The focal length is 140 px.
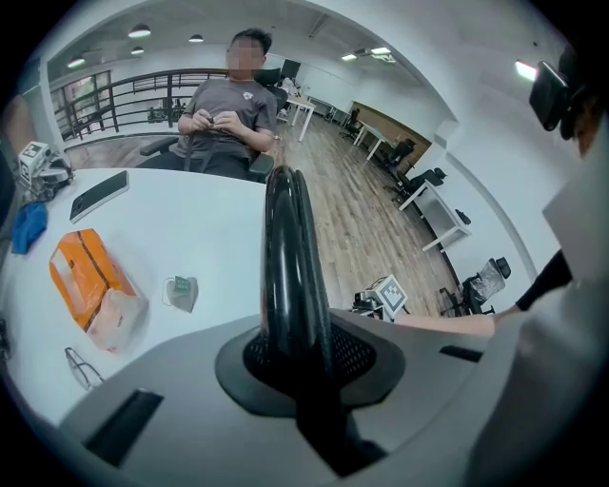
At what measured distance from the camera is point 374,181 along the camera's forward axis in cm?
268.6

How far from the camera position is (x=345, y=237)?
1.463m

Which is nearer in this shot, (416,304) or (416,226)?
(416,304)

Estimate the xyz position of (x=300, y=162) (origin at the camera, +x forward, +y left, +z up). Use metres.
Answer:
(2.009, 0.076, 1.168)

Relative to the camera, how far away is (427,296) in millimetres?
1423

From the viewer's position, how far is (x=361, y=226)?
1.657m

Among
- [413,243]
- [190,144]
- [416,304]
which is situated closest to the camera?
[190,144]

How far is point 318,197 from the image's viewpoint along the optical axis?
1663mm

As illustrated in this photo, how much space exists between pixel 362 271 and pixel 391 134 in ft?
14.376

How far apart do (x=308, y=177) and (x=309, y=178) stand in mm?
20

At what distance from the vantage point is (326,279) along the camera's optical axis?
112.4 centimetres

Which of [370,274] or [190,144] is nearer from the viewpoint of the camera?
[190,144]

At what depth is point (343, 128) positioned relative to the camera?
472.0 centimetres

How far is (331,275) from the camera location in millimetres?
1160

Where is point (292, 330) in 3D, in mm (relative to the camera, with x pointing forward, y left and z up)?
(70, 7, -50)

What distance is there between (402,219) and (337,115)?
5.429 m

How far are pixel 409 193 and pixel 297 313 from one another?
3285 mm

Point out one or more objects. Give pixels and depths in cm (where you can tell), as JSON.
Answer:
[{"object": "white table", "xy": [190, 229]}, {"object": "phone", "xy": [97, 195]}, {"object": "person", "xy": [225, 115], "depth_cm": 41.4}]
